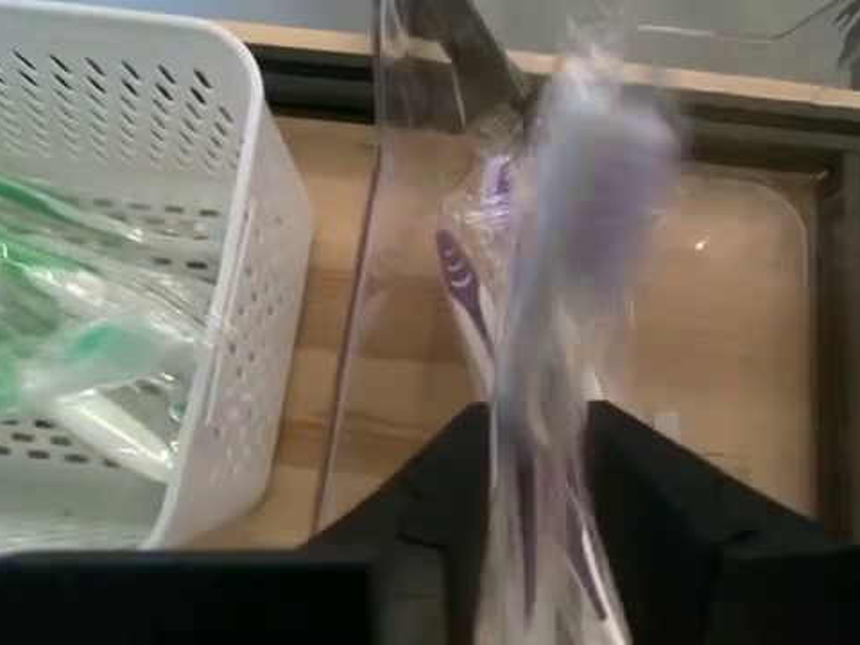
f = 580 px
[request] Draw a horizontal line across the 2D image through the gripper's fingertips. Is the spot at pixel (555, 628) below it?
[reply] Yes
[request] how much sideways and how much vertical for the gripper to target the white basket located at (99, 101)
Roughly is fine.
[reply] Left: 143 millimetres, up: 58 millimetres
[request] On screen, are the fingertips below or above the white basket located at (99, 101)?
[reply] Below
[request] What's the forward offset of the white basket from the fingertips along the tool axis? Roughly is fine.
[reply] 111 millimetres
